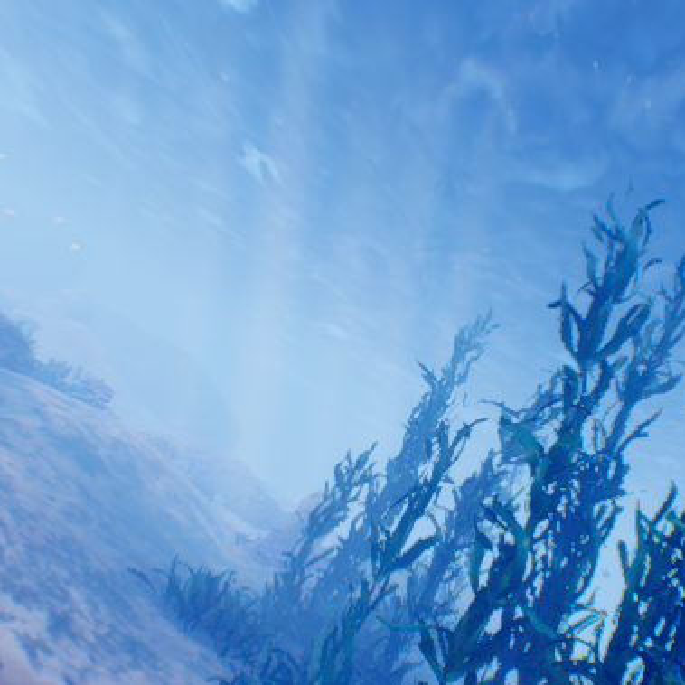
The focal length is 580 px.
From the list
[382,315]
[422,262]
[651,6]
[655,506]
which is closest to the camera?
[651,6]

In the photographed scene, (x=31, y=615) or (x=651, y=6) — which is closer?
(x=31, y=615)

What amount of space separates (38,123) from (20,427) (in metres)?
32.0

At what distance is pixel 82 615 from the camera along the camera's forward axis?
21.9 feet

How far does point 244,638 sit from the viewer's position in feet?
26.8

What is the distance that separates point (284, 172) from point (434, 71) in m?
10.8

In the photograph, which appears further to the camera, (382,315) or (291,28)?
(382,315)

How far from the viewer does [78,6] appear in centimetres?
2232

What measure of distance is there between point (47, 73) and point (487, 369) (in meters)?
25.2

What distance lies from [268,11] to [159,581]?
14.3m

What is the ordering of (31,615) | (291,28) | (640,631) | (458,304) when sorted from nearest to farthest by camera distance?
(640,631) → (31,615) → (291,28) → (458,304)

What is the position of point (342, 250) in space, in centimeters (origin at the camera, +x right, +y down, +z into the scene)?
(24, -419, 2837)

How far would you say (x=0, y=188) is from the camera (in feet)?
215

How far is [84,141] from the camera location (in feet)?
117

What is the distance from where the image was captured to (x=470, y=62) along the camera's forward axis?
45.1 ft

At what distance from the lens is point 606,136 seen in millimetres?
13111

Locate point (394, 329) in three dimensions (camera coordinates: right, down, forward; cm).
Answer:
(339, -58, 3490)

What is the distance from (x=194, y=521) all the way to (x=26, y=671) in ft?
32.4

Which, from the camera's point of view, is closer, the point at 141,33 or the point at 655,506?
the point at 141,33

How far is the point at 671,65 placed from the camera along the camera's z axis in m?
10.8

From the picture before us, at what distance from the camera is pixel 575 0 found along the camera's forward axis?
36.0 ft

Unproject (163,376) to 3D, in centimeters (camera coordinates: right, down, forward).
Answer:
(-1256, 282, 4409)

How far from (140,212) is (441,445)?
39.9 m
